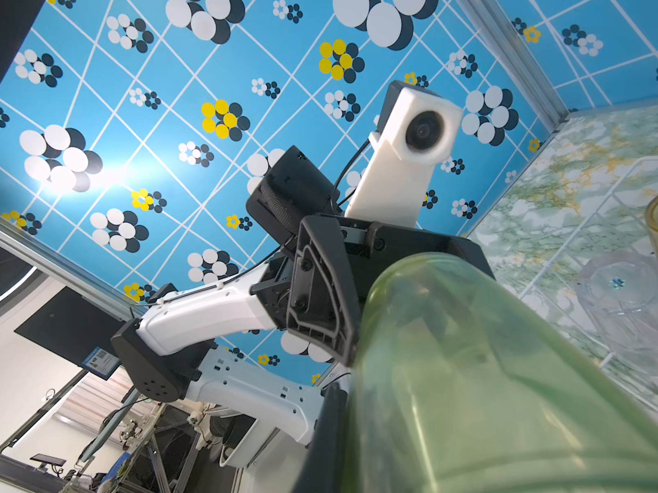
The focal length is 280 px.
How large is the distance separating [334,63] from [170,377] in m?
0.62

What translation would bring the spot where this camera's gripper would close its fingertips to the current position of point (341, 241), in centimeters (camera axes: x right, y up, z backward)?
(0.1, 5.1, -4.7)

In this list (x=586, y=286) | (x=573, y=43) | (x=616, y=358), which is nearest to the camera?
(x=586, y=286)

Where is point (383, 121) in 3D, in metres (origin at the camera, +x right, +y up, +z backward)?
(0.034, 0.070, -0.161)

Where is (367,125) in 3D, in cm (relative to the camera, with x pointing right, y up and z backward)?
(9.4, 26.8, -63.9)

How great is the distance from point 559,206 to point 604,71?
0.28 meters

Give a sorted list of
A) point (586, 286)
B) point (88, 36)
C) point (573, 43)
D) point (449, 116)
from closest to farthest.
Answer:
point (449, 116) → point (586, 286) → point (573, 43) → point (88, 36)

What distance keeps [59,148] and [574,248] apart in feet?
3.27

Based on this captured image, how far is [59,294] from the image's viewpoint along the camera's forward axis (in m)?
0.76

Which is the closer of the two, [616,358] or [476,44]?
[616,358]

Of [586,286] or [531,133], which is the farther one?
[531,133]

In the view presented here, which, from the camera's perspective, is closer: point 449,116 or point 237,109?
point 449,116

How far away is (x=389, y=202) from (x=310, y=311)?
8.1 centimetres

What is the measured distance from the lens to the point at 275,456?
75.2 centimetres

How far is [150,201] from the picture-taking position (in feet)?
2.16

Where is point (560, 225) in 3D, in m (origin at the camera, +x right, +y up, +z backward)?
(0.403, 0.035, -0.452)

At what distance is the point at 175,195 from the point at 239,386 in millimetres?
447

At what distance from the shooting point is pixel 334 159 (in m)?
0.66

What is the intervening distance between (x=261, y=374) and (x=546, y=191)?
61.7 cm

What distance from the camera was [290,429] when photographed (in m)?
0.44

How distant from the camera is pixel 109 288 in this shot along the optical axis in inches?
28.05

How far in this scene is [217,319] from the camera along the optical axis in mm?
333

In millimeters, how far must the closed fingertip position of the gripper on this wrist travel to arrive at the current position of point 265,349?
738

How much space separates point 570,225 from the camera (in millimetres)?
436

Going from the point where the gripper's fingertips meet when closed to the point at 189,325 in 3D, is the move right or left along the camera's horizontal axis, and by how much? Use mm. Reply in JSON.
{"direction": "left", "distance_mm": 172}

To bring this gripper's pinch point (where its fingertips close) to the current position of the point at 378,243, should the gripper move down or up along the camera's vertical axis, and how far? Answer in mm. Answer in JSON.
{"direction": "up", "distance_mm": 50}

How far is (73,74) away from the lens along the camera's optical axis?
580 mm
